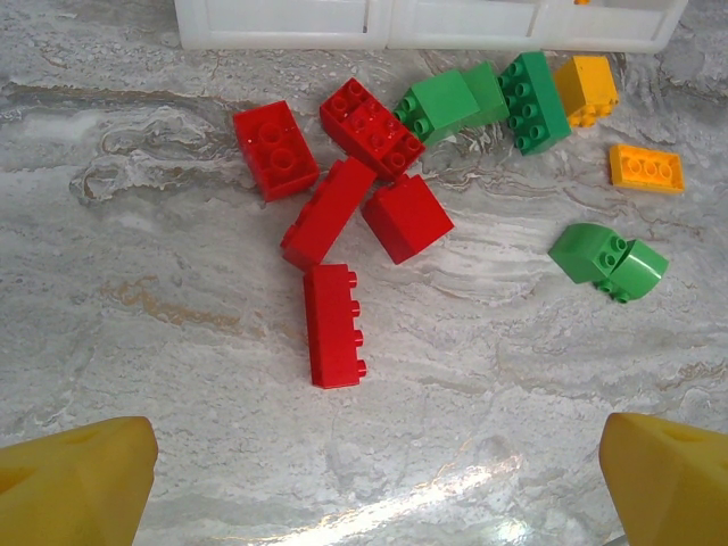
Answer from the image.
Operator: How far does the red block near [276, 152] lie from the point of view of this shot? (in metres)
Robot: Roughly 0.248 m.
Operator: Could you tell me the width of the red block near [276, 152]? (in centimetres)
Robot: About 3.4 cm.
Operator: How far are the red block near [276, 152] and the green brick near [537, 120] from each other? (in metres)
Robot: Looks like 0.180 m.
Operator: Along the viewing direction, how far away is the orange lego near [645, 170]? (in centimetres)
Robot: Somewhere near 34.5 cm.
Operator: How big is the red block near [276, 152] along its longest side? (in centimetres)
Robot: It's about 5.2 cm long.
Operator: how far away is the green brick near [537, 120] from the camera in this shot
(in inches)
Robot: Estimated at 12.0 in.
